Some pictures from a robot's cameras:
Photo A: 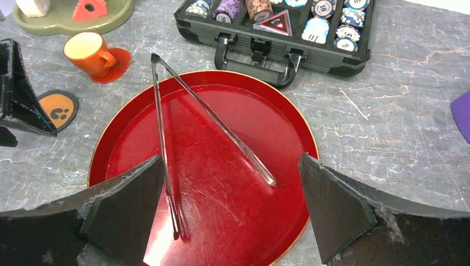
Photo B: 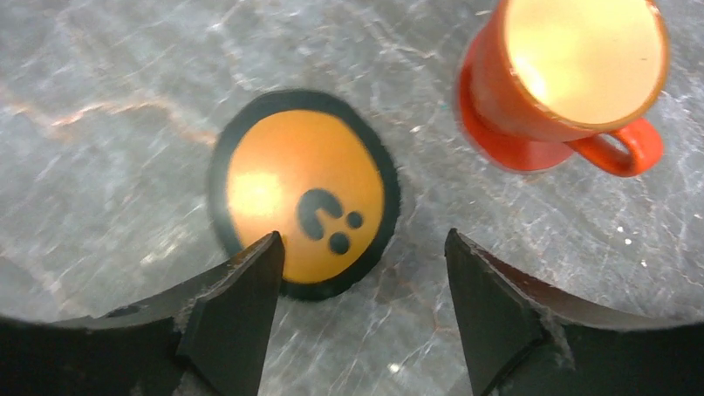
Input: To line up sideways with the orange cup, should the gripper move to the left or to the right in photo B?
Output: right
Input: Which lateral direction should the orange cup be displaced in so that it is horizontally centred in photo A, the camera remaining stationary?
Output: right
